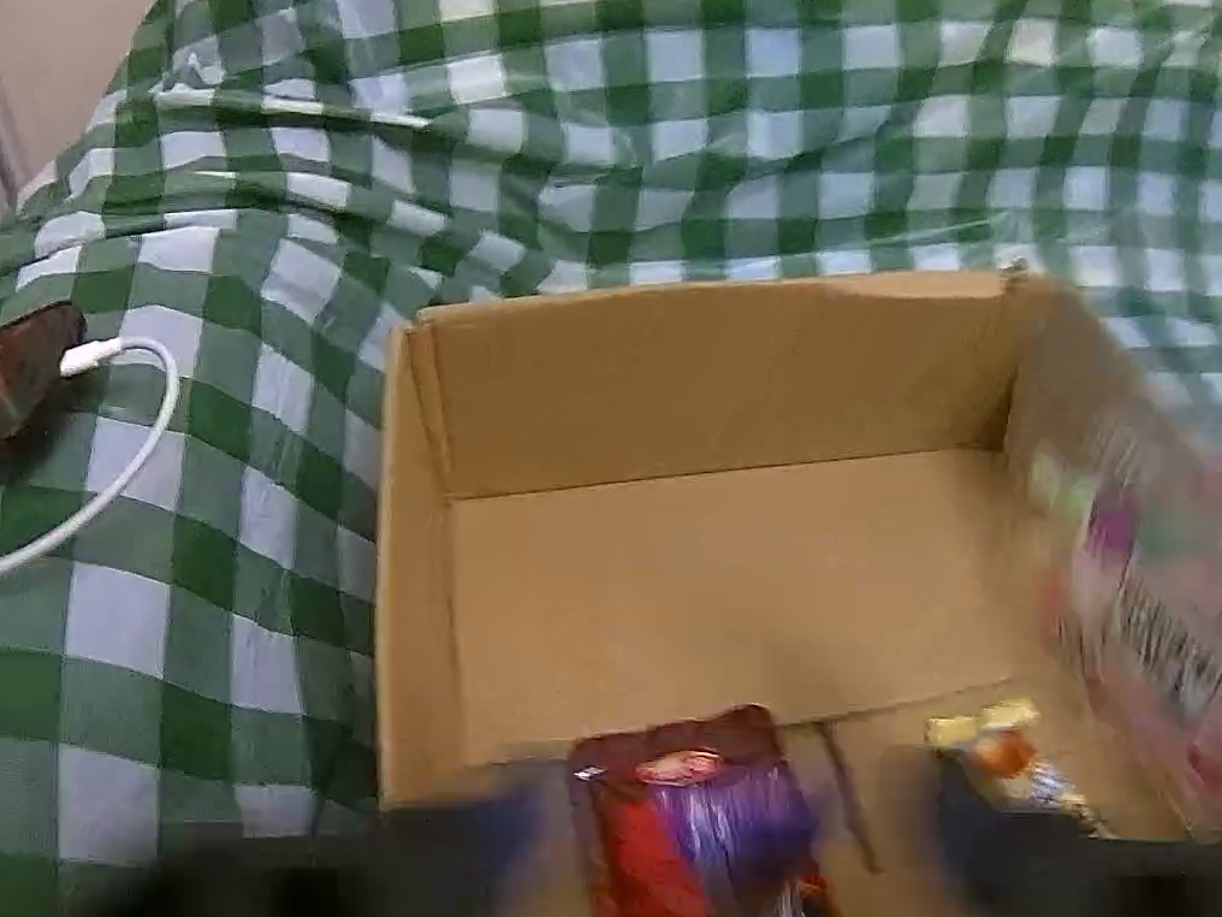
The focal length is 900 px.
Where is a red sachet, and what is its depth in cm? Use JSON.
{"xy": [711, 894], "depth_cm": 27.2}
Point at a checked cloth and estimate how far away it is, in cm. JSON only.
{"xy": [1152, 24], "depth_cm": 48.9}
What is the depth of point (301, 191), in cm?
36.1
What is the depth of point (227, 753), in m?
0.236
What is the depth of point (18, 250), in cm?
26.5
